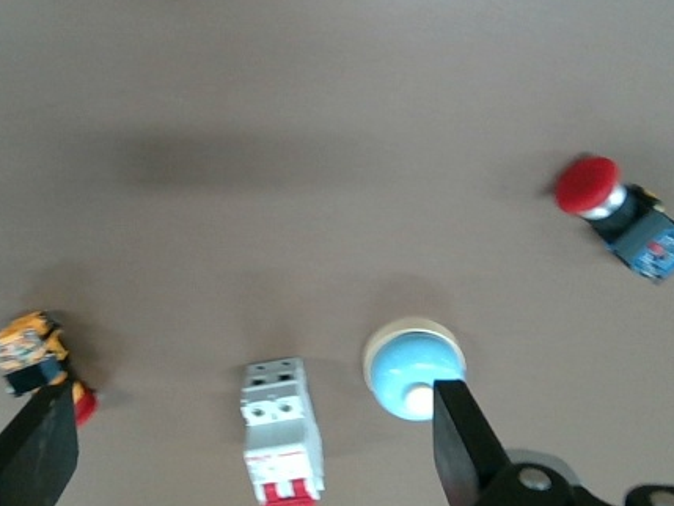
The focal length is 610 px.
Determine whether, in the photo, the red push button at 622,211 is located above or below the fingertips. Above
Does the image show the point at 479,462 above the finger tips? No
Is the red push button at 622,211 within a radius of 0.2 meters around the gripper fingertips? No
